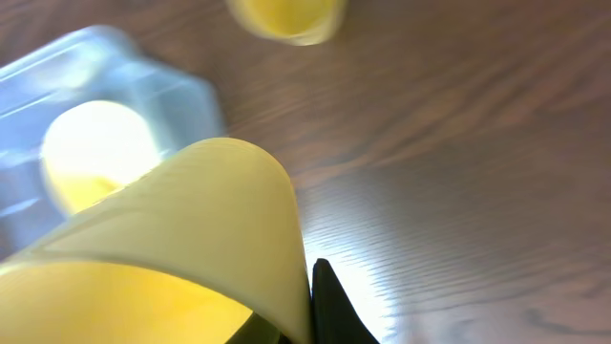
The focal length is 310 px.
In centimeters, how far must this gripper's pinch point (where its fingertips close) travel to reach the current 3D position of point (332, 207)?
22.5

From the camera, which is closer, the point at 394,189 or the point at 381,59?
the point at 381,59

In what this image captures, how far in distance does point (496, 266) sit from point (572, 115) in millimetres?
149

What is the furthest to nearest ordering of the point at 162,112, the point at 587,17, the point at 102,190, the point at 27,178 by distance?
1. the point at 27,178
2. the point at 162,112
3. the point at 102,190
4. the point at 587,17

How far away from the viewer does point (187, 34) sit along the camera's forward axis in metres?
0.311

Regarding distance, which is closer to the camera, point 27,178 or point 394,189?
point 394,189

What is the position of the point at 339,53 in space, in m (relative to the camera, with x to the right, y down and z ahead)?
(0.034, -0.108, 0.286)

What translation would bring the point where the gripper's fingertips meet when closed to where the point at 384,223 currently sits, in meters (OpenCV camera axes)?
(0.082, 0.018, 0.215)

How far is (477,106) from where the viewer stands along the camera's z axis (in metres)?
0.271

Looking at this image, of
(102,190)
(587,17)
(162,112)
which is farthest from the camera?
(162,112)

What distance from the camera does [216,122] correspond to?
1.062 ft

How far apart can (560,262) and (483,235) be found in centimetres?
7.1

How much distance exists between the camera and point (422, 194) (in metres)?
0.297

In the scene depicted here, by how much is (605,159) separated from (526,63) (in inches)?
4.15

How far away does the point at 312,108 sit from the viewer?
30.1 centimetres

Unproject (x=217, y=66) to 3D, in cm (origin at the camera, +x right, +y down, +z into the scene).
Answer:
(-8.6, -10.5, 31.1)

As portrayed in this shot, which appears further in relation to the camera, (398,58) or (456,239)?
(456,239)

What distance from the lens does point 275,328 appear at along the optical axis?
0.061m

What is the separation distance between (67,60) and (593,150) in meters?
0.528

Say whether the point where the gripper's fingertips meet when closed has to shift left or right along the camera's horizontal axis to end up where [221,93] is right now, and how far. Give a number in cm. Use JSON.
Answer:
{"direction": "left", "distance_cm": 8.2}

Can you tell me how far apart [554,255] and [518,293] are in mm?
49

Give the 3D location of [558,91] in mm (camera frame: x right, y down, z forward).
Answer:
(215, -67, 257)

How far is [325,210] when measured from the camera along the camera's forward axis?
12.57 inches

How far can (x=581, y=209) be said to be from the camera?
0.890ft

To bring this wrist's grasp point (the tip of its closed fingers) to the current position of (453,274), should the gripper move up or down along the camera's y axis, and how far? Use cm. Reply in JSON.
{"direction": "down", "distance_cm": 6.8}

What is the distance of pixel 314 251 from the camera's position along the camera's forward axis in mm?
332

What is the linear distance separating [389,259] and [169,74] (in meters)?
0.298
